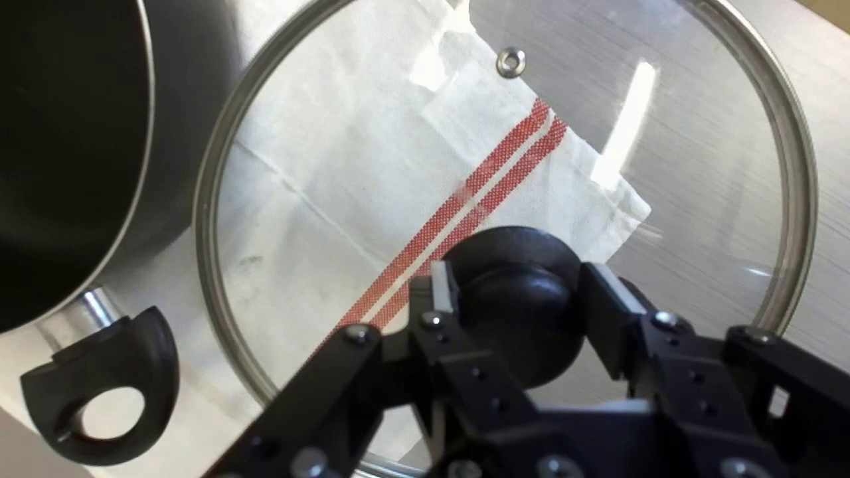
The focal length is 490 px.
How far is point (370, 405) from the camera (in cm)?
11.7
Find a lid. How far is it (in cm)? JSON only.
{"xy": [432, 120], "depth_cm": 27.7}
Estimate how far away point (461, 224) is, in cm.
29.0
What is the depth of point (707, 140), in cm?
26.9
